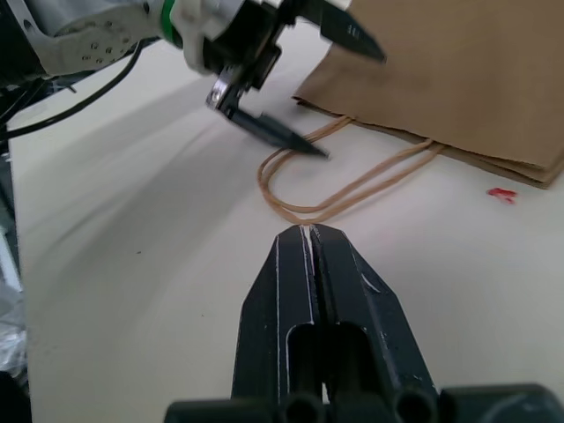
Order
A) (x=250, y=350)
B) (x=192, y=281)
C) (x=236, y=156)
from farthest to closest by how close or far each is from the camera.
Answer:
(x=236, y=156), (x=192, y=281), (x=250, y=350)

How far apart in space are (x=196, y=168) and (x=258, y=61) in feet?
0.297

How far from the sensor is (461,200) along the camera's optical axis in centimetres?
17.7

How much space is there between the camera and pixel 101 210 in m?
0.267

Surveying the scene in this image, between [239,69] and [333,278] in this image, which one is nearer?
[333,278]

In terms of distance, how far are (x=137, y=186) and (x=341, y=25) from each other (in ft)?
0.625

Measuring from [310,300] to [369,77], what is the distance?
9.25 inches

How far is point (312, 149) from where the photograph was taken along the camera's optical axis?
0.772ft

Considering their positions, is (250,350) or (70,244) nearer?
(250,350)

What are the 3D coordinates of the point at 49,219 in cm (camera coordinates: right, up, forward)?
(-18.5, -0.6, 28.0)

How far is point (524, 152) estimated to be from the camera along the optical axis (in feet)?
0.578

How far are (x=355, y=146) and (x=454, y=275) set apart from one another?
4.35 inches

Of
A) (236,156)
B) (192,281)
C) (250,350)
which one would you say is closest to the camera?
(250,350)

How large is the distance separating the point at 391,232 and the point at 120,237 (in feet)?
0.578

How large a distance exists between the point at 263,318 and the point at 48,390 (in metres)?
0.168

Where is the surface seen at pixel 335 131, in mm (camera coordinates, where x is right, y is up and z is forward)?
(41, 58, 251)

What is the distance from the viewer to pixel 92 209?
27.2 centimetres

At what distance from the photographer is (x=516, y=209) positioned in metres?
0.164

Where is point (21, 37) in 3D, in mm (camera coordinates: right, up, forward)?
(-152, 104, 203)

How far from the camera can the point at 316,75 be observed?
0.291m

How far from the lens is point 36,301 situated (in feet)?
0.710

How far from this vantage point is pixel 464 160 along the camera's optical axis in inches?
7.71

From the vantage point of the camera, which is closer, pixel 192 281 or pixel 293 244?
pixel 293 244
